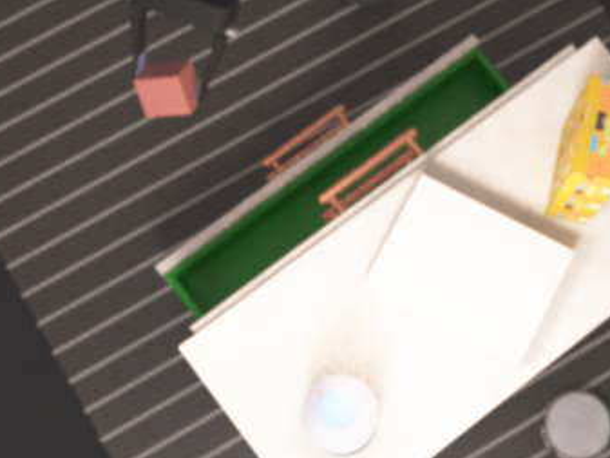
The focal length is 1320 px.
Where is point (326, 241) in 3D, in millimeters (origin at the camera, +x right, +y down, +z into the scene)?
(20, 12, 1226)

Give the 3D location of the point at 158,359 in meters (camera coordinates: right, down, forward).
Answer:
(-0.180, 0.161, 1.650)

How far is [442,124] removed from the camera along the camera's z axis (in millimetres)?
1588

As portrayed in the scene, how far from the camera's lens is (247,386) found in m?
1.204

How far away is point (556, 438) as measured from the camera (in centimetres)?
157.2

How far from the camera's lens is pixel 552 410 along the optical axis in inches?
62.16

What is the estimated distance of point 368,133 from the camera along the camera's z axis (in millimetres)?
1534

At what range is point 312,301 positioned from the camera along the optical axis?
121.6 centimetres

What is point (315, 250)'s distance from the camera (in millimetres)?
1225

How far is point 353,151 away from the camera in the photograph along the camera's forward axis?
156.0cm

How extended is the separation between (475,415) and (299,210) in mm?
461

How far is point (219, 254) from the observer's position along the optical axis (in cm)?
156.6

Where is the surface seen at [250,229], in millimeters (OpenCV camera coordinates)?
(-63, 0, 1558)
